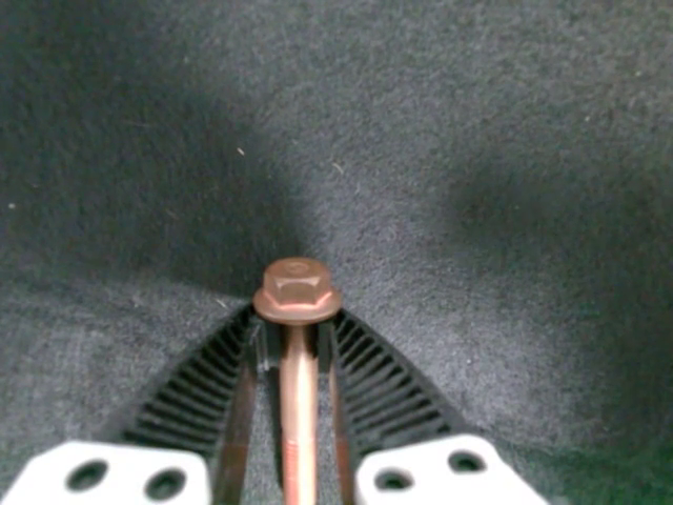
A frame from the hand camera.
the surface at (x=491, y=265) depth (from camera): 5.1 in
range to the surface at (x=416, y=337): 5.2 in
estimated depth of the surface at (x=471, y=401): 5.4 in
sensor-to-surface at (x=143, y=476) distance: 2.7 in
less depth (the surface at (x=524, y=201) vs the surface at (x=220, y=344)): the surface at (x=220, y=344)
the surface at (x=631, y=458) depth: 5.6 in
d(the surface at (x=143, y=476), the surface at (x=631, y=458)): 5.6 in
